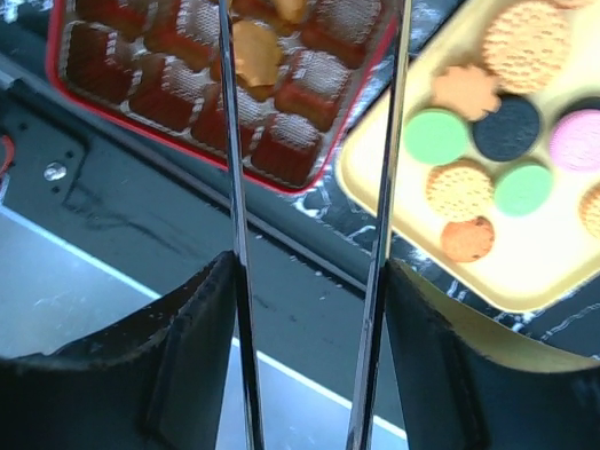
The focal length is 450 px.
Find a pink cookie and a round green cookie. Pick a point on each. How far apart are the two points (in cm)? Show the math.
Pink cookie: pixel (587, 139), depth ≈ 29.2 cm
Round green cookie: pixel (437, 134), depth ≈ 31.2 cm
Offset across the image ≈ 9.4 cm
Depth offset = 31.2 - 29.2 = 2.0 cm
Distance = √(offset across the image² + depth offset²) = √(9.4² + 2.0²) = 9.6 cm
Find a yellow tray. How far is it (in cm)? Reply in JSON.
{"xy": [544, 254], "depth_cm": 35.8}
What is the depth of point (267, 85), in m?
0.287
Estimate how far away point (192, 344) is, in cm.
9.3
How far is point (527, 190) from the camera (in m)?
0.321
